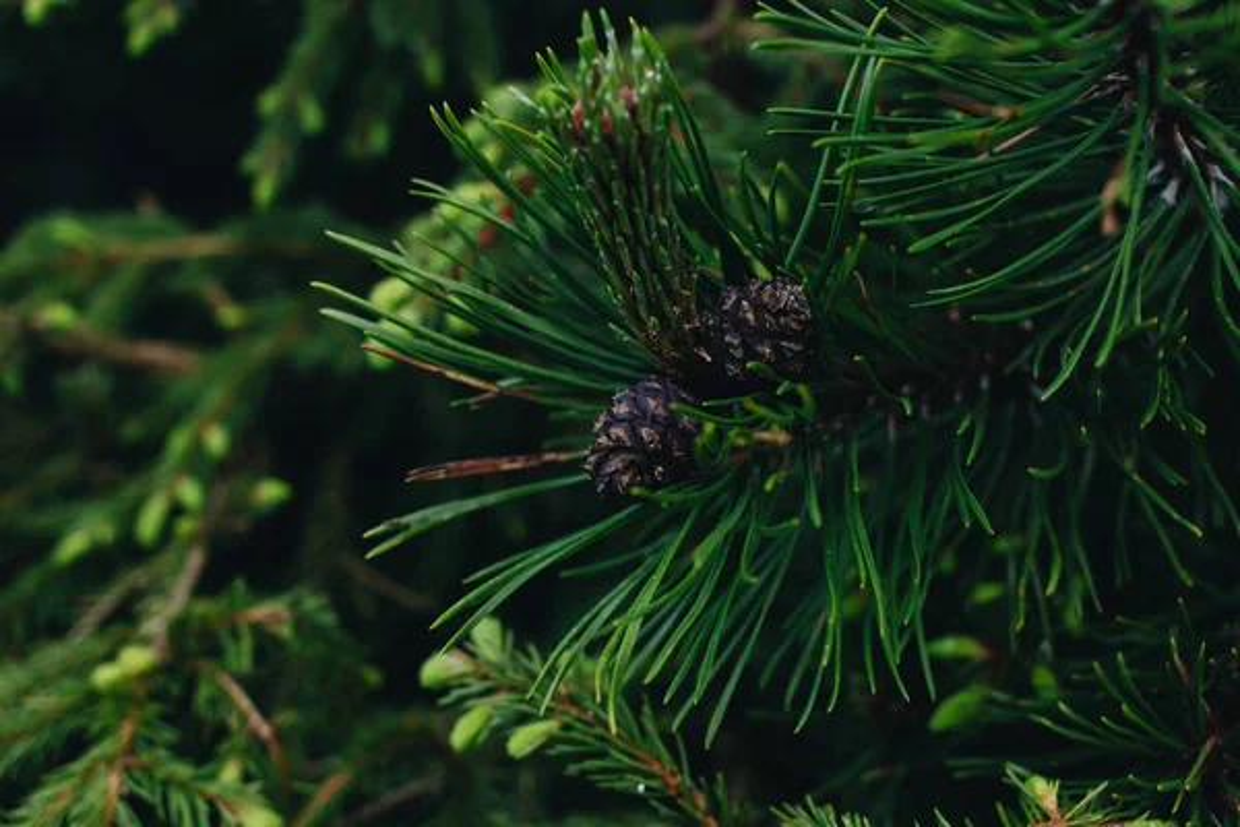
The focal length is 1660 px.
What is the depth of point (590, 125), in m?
0.360
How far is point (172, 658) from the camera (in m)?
0.567
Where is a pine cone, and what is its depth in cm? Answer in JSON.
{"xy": [641, 439], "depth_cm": 39.8}
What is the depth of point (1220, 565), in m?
0.481
